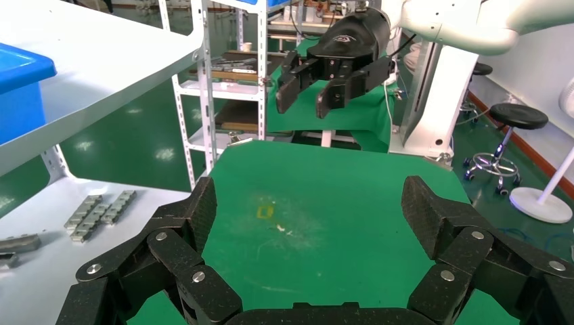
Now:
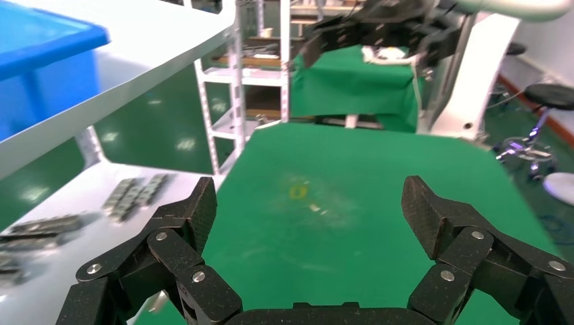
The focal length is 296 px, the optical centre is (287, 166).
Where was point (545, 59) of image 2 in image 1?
[509, 80]
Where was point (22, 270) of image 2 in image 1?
out of view
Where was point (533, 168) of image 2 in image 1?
[500, 183]
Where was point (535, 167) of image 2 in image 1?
[501, 182]
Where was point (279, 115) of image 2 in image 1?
[256, 129]
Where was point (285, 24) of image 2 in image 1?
[262, 41]
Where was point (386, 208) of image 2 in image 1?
[351, 228]
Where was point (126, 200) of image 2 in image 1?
[91, 218]
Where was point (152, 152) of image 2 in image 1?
[127, 163]
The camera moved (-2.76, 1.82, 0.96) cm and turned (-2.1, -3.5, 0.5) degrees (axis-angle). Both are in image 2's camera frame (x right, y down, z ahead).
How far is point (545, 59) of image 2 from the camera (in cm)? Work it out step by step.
Match in image 1: (509, 80)
Lens distortion: small
Without the rotation = (509, 80) rotated by (2.1, 3.5, -0.5) degrees = (541, 61)
Parallax in x = 541 - 545 = -4 px, too small to triangulate
Estimated depth ≈ 249.7 cm
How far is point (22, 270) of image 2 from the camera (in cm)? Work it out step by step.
Match in image 1: out of view, so can't triangulate
Estimated depth ≈ 52.4 cm
